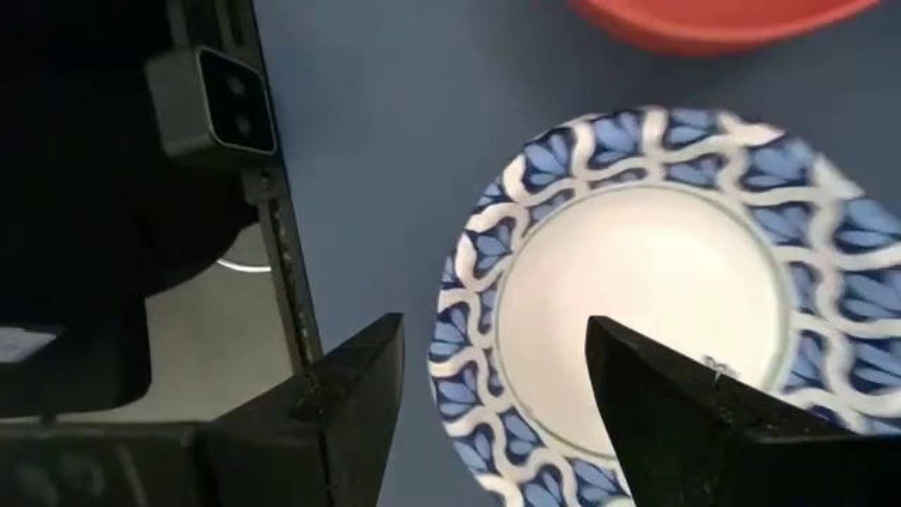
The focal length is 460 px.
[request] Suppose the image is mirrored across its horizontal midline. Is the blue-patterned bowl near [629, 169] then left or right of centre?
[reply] right
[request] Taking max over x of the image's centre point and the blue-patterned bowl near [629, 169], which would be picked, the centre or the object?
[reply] the object
